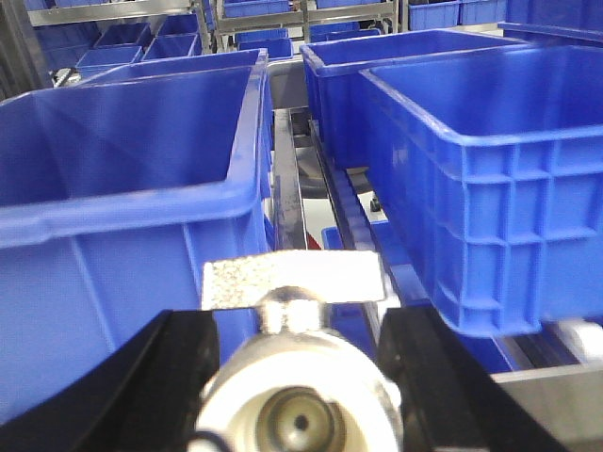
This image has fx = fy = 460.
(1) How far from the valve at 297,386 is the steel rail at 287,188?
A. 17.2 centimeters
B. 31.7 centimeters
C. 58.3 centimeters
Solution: C
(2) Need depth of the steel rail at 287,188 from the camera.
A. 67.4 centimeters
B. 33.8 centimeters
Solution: A
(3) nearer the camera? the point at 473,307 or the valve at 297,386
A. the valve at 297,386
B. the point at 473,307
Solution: A
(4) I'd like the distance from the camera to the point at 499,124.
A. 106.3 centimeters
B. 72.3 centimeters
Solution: B
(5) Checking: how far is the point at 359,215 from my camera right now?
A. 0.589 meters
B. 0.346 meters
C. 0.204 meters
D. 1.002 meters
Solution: A
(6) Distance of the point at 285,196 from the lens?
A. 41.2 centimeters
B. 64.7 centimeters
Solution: B
